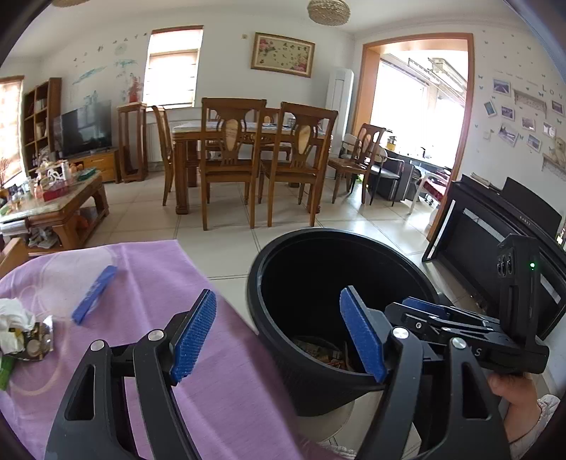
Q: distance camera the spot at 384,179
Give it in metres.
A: ~2.79 meters
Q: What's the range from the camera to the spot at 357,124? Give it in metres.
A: ~3.18 meters
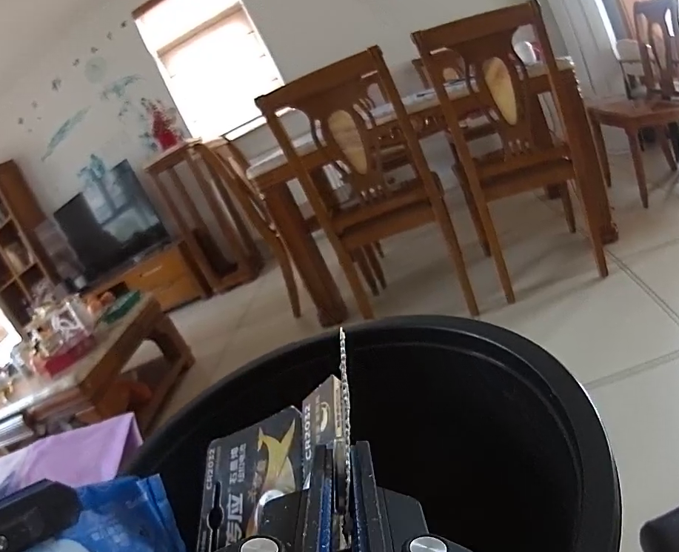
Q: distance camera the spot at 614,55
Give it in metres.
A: ~2.51 meters
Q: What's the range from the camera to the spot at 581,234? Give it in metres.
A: ~1.91 meters
